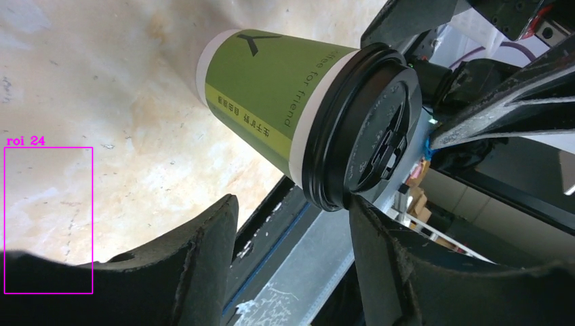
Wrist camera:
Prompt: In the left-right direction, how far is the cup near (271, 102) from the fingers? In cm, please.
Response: 1.0 cm left

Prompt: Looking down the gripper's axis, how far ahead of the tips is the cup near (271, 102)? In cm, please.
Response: about 2.7 cm

